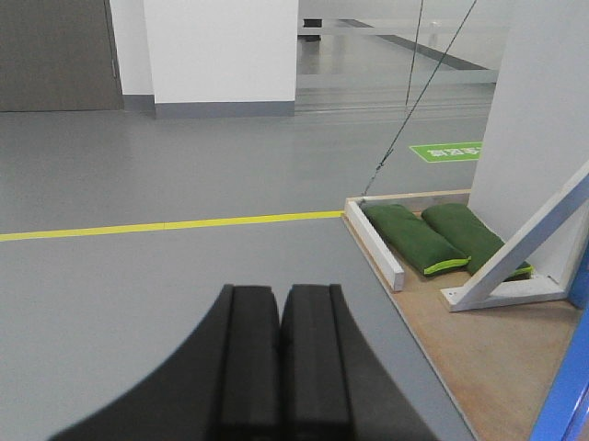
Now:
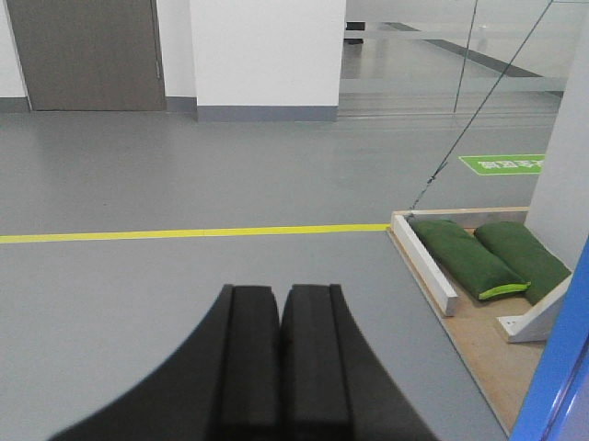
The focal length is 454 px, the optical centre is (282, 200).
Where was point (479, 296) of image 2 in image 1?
[425, 271]
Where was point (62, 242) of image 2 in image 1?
[19, 240]
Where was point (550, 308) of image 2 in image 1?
[486, 277]
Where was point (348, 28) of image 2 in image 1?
[305, 25]
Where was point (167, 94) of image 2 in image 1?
[124, 92]
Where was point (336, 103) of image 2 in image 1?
[293, 98]
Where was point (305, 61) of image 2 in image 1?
[260, 57]
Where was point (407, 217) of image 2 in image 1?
[359, 203]
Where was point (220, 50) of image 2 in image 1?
[175, 47]
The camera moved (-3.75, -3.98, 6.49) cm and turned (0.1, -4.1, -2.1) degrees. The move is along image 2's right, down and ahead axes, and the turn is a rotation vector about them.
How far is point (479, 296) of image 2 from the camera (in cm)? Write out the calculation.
Same point in image 1: (425, 271)
Lens distortion: small
With the camera's turn undone = (425, 271) rotated by (-0.1, 4.1, 2.1) degrees = (459, 280)
Parallax in x = 459 - 479 = -20 px
Pixels from centre = 459 - 282 = 177 px
Depth = (focal length · move right - pixels from centre · move ahead) / parallax = (454 · (-3.75) - 177 · 6.49) / (-20) = (-1702.5 - 1148.73) / (-20) = -2851.23 / (-20) = 142.6 cm
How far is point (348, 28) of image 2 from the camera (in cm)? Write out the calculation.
Same point in image 1: (305, 25)
Lens distortion: small
With the camera's turn undone = (305, 25) rotated by (-0.1, 4.1, 2.1) degrees = (344, 26)
Parallax in x = 344 - 348 = -4 px, too small to triangulate
Depth ≈ 301.8 cm
